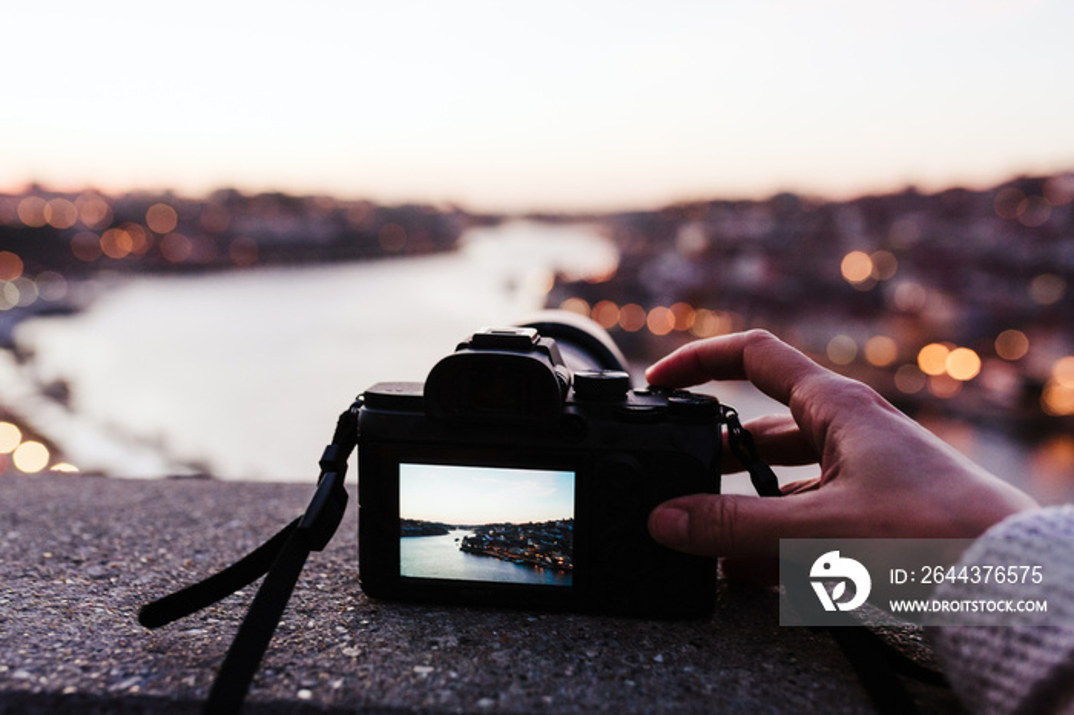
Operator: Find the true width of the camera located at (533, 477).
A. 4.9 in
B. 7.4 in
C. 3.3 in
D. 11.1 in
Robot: A.
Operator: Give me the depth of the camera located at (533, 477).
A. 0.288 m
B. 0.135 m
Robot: A.
